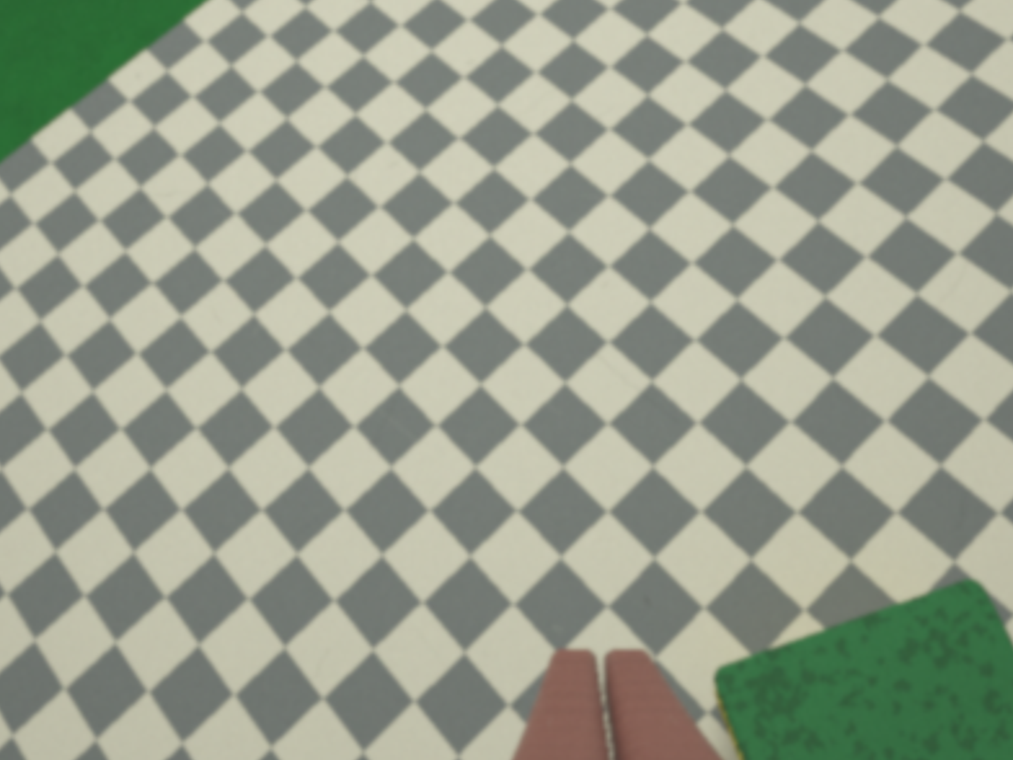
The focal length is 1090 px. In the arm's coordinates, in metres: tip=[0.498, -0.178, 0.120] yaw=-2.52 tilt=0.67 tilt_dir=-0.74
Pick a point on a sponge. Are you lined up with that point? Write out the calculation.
Sponge: pixel (916, 750)
Spot straight below the gripper: (651, 740)
Offset right in the image: about 0.053 m
Offset up in the image: about -0.003 m
Image right, in the arm's axes = (cos(yaw), sin(yaw)) = (cos(-2.52), sin(-2.52)) = (-0.813, -0.582)
Image up, in the arm's axes = (-sin(yaw), cos(yaw)) = (0.582, -0.813)
Move = offset right * image right + offset up * image up = 0.053 * (-0.813, -0.582) + (-0.003) * (0.582, -0.813) = (-0.045, -0.028) m
Target = tip + move = (0.498, -0.178) + (-0.045, -0.028) = (0.453, -0.206) m
Length of the move = sqrt((-0.045)^2 + (-0.028)^2) = 0.053 m
Lined up (within 0.02 m)? 0.053 >= 0.02, so no
